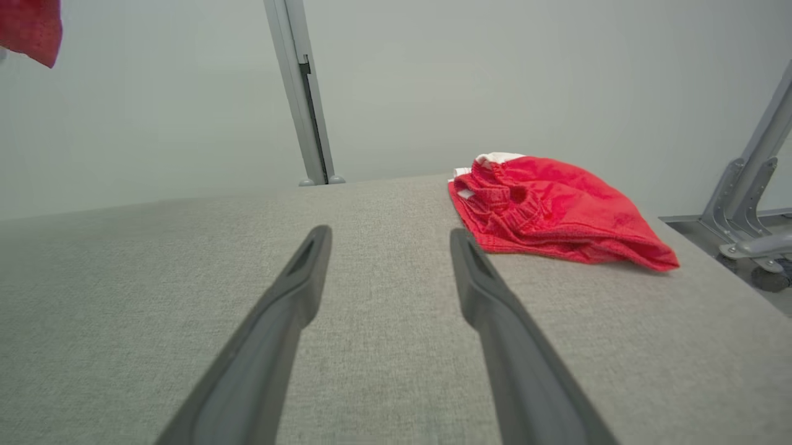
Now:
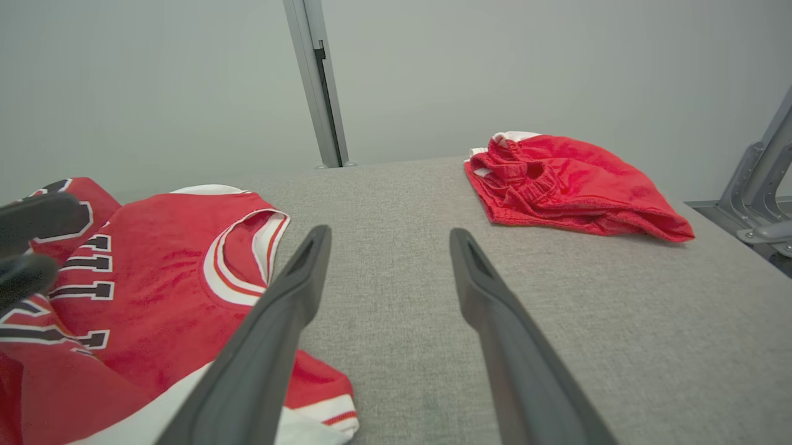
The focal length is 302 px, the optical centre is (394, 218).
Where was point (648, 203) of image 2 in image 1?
[632, 231]
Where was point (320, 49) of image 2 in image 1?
[305, 64]
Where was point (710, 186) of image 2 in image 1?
[691, 201]
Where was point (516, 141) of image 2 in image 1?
[499, 162]
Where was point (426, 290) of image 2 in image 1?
[404, 325]
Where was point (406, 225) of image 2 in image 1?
[386, 252]
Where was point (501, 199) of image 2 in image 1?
[484, 224]
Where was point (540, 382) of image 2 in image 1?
on the gripper
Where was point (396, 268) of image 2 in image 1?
[374, 300]
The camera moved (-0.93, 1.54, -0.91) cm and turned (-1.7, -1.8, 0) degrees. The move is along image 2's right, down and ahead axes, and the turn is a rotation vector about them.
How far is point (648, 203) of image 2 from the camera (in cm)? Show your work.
In image 1: (632, 231)
Lens distortion: small
With the camera's turn undone = (632, 231) rotated by (1.7, 1.8, 0) degrees = (648, 222)
Disparity in y = 222 - 203 = 19 px
Pixels from centre = 222 - 218 = 4 px
Depth = (focal length * move down - pixels from centre * move ahead) / disparity = (302 * 1.54 - 4 * (-0.91)) / 19 = (465.08 - (-3.64)) / 19 = 468.72 / 19 = 24.7 cm
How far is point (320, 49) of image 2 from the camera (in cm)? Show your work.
In image 1: (305, 64)
Lens distortion: small
With the camera's turn undone = (305, 64) rotated by (1.7, 1.8, 0) degrees = (314, 54)
Disparity in x = 314 - 320 = -6 px, too small to triangulate
Depth by eye ~ 58.2 cm
